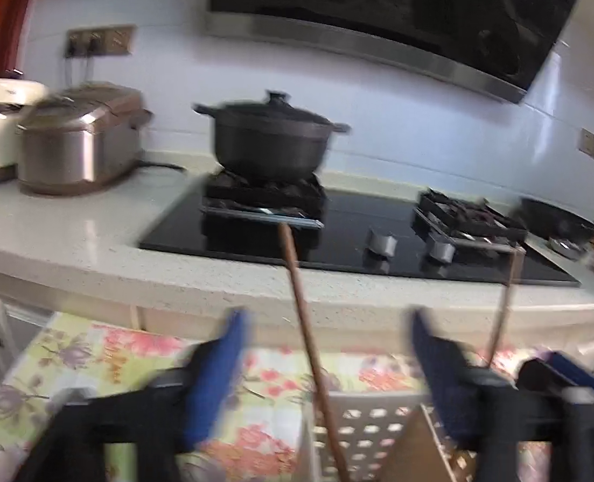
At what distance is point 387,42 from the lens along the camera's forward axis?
68.4cm

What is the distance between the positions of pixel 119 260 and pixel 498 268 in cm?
60.2

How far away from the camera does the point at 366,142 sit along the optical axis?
89.0 centimetres

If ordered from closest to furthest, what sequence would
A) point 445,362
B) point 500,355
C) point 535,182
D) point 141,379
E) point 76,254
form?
point 445,362, point 141,379, point 76,254, point 500,355, point 535,182

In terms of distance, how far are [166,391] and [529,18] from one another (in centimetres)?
98.4

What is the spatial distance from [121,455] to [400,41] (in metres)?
0.912

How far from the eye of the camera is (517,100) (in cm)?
75.2

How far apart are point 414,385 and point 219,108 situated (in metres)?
0.522

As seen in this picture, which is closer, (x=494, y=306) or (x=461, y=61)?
(x=494, y=306)

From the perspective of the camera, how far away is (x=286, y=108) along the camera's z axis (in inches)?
21.87

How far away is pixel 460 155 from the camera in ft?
2.983

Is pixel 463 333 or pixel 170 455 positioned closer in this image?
pixel 170 455

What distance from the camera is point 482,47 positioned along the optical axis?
0.648 m

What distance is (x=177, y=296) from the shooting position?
356mm

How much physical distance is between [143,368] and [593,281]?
34.23 inches

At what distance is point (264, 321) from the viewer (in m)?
0.372

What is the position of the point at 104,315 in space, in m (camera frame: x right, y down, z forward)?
(-0.260, 0.101, 0.387)

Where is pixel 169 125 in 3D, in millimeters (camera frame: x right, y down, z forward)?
(-363, -318, 846)

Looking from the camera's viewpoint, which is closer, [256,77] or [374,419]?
[374,419]

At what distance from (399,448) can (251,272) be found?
268mm

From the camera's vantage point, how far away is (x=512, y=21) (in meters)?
0.570

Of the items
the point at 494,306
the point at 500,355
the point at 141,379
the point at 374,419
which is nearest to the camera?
the point at 374,419

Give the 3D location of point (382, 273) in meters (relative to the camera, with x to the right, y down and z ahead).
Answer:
(0.117, 0.045, 0.446)
